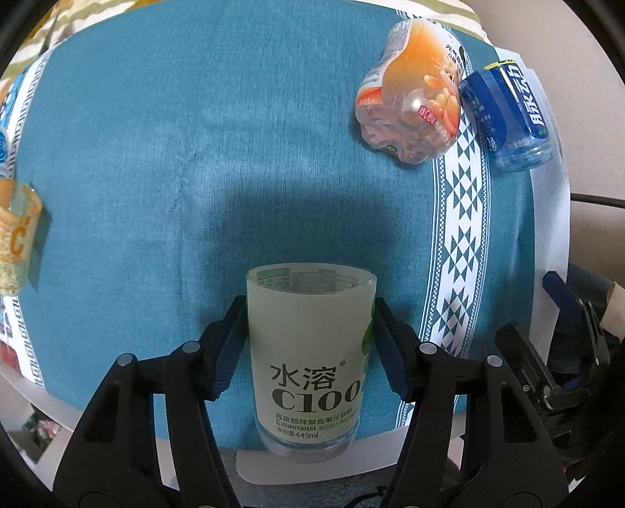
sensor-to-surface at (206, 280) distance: 5 inches.
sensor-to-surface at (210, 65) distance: 5 inches.
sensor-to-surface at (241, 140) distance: 5 inches.
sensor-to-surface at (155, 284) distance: 5 inches.
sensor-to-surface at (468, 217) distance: 6 inches.
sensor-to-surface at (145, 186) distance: 5 inches.
